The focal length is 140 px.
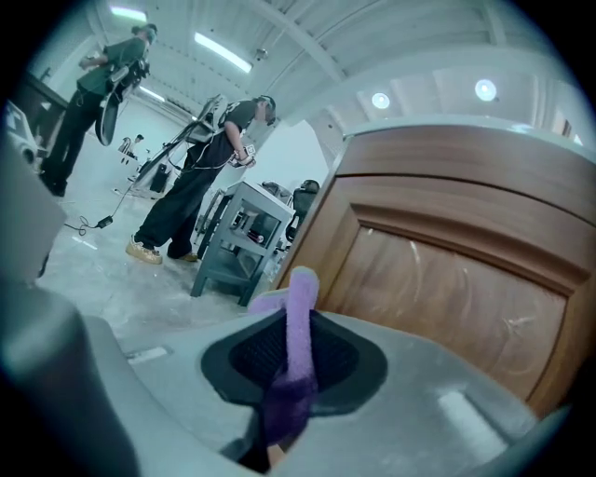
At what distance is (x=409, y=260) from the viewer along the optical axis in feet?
0.28

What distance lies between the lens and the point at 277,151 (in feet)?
9.29

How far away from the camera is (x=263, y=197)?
32.14 inches

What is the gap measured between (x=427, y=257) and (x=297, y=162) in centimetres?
402.4

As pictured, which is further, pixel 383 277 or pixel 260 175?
pixel 260 175

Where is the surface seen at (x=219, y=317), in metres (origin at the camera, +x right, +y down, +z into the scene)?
(-0.474, 0.455, 0.706)

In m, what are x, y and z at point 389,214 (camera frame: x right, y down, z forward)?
(0.072, -0.020, 0.101)

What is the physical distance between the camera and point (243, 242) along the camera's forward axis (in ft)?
2.75

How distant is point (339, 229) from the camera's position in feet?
0.42

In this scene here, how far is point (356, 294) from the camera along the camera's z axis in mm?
102

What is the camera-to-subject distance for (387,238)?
101 mm

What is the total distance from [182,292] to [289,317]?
988mm

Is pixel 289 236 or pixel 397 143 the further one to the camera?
pixel 289 236

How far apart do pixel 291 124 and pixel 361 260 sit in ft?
11.36

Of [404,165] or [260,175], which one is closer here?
[404,165]

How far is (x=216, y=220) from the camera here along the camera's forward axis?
4.225 ft

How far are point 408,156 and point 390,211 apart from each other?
61mm

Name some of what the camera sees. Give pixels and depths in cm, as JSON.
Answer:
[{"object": "grey metal table", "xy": [237, 237], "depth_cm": 81.4}, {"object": "purple cloth", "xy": [299, 320], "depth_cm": 8.8}]
